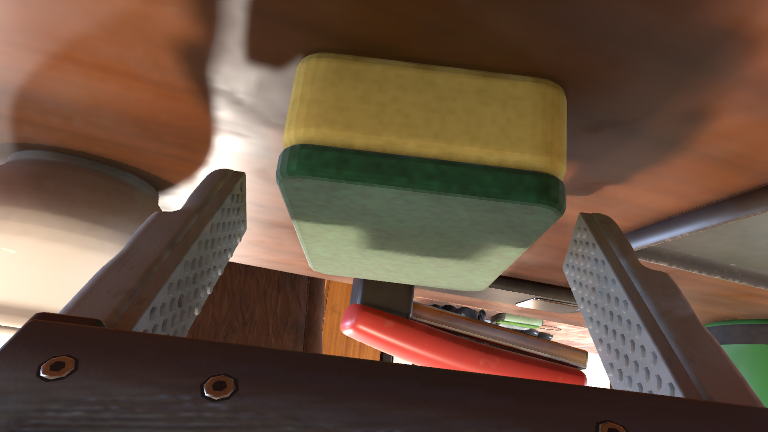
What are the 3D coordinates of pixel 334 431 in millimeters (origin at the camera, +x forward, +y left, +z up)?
(65, 6, -26)

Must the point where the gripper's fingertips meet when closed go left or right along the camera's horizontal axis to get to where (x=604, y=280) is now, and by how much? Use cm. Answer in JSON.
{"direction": "right", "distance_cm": 4.7}

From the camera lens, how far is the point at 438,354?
0.913 ft

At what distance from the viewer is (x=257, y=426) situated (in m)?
0.065

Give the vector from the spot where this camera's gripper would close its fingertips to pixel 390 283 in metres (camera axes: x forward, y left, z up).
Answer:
(0.122, 0.004, -0.034)

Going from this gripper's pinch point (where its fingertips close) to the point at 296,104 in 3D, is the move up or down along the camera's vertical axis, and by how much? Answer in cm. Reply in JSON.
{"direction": "up", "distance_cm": 2.6}

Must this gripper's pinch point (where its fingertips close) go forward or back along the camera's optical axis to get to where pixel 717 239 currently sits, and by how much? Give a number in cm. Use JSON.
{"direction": "forward", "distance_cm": 4.0}

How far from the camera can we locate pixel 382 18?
11.3 centimetres

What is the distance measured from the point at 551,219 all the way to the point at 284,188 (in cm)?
6.0

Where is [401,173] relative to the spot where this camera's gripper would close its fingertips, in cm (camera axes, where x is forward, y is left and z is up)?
(-4.9, 0.4, 1.0)

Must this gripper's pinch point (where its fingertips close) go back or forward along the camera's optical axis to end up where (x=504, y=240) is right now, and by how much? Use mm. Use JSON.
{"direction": "back", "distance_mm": 24}

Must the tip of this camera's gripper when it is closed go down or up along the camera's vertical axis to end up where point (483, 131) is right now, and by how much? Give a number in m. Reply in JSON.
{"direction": "up", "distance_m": 0.020}

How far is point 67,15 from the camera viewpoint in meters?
0.125

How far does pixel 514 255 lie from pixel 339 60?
0.071m

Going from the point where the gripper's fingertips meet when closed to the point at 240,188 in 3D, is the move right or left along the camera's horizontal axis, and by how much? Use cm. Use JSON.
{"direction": "left", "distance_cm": 4.8}

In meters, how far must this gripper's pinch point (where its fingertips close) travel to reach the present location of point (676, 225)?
0.099

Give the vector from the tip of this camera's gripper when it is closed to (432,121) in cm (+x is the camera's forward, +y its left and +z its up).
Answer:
(-4.4, -0.3, 2.2)

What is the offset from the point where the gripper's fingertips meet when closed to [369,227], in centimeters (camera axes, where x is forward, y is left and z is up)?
(-2.1, 1.1, -0.2)

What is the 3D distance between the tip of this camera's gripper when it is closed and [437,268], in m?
0.022

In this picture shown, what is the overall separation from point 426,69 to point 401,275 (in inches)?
3.36
